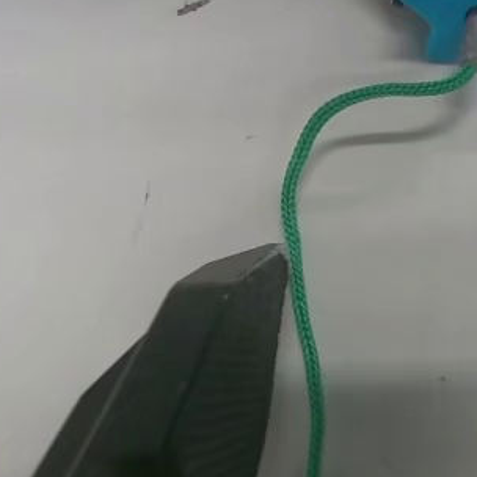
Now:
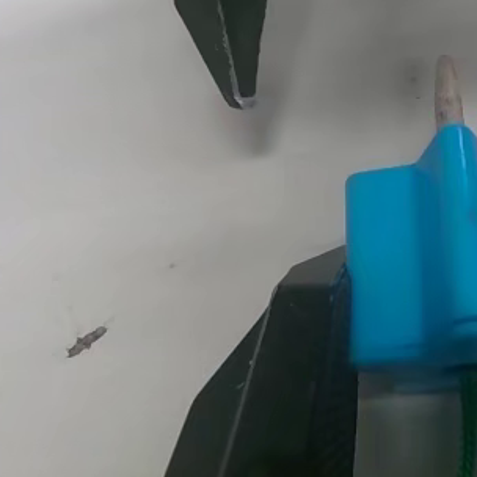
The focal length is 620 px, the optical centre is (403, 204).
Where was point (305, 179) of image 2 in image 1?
out of view
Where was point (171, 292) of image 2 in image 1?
out of view
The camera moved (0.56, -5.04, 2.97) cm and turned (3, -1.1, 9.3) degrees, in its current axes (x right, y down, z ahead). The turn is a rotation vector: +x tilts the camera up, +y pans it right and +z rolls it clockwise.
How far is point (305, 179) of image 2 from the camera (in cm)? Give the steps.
Same point in image 1: out of view, so can't triangulate
Depth ≈ 11.6 cm
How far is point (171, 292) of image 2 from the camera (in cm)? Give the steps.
Same point in image 1: out of view, so can't triangulate
Depth ≈ 10.8 cm
